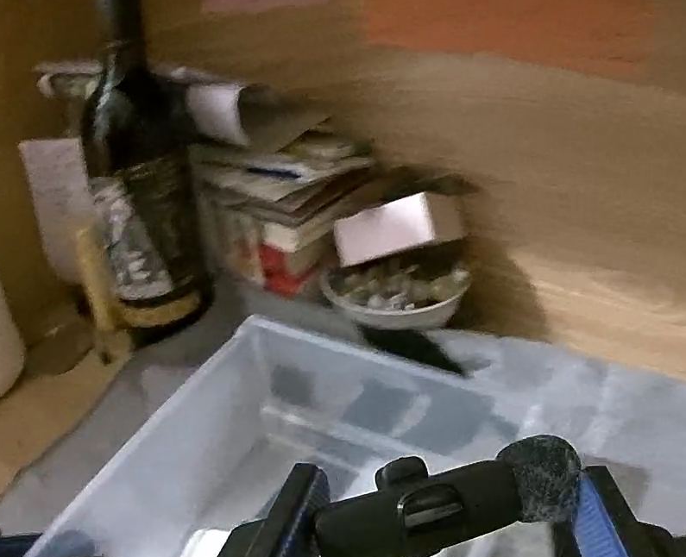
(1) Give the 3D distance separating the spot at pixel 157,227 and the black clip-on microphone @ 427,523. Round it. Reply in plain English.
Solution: Best guess: 28 centimetres.
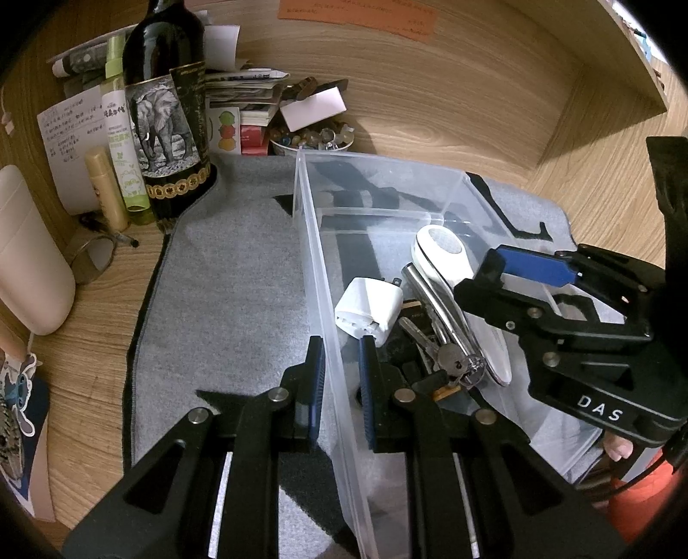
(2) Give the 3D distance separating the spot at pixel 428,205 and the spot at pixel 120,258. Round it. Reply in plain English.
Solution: Best guess: 33 centimetres.
